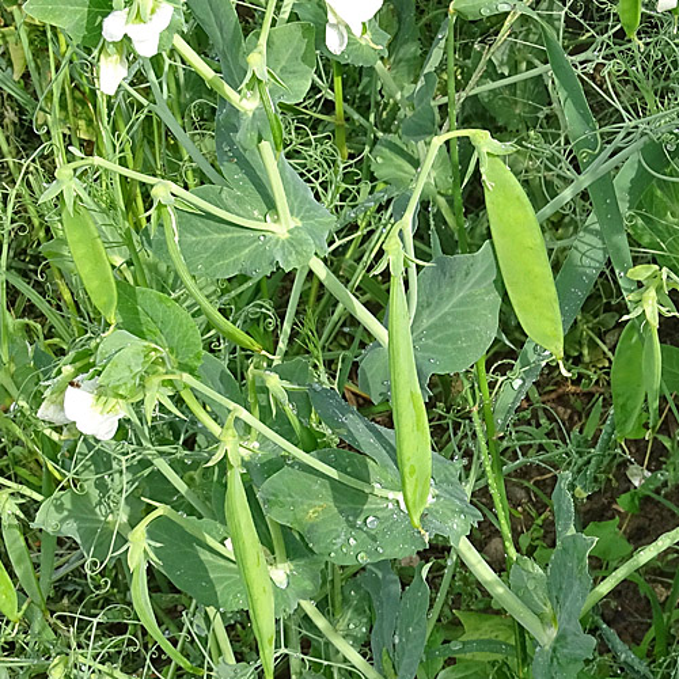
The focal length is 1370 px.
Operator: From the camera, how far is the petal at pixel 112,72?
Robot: About 36.7 centimeters
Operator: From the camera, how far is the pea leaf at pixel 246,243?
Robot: About 40.9 centimeters
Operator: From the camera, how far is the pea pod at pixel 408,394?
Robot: About 35.3 centimeters
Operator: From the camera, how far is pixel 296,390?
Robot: About 45.1 centimeters
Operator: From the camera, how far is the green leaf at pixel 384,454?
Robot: About 41.9 centimeters
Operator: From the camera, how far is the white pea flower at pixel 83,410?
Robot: About 37.1 centimeters
